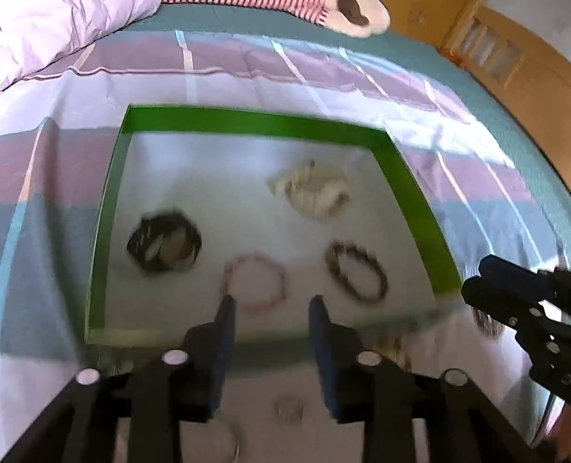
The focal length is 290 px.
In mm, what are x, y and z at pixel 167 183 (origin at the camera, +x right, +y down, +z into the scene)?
(-116, -47, 271)

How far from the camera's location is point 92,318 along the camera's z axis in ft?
0.43

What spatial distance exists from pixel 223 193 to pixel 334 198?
0.11 metres

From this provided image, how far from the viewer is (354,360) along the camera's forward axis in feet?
0.26

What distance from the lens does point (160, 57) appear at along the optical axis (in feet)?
1.34

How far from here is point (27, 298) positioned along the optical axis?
0.17m

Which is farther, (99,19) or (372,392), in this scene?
(99,19)

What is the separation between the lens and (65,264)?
0.20m

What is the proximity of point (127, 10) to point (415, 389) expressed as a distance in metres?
0.72

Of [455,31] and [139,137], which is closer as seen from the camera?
[139,137]

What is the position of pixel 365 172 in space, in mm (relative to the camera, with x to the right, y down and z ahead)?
(99, -72, 348)

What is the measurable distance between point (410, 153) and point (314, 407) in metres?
0.40

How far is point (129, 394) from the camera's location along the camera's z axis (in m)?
0.06

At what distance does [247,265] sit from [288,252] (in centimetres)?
4.1

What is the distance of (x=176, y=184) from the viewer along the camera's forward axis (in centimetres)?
27.4

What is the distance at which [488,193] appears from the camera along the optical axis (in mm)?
467

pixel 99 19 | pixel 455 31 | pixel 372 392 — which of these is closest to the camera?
pixel 372 392

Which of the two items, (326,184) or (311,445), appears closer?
(311,445)

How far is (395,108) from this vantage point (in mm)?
526

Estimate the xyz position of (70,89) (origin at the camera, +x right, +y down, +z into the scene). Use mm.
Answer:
(-314, -211, 308)

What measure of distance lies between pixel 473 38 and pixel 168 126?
169.7 centimetres

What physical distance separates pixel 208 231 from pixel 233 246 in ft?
0.09

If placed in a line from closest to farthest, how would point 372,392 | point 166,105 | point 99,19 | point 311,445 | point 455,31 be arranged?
1. point 372,392
2. point 311,445
3. point 166,105
4. point 99,19
5. point 455,31
